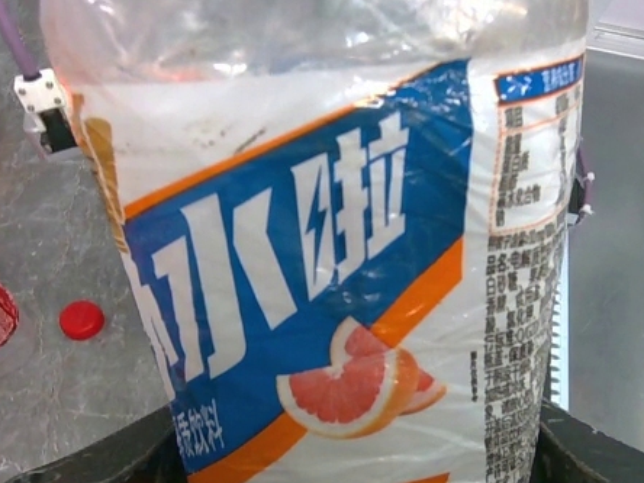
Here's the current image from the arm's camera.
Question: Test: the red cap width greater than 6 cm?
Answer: no

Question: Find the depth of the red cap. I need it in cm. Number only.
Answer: 45.2

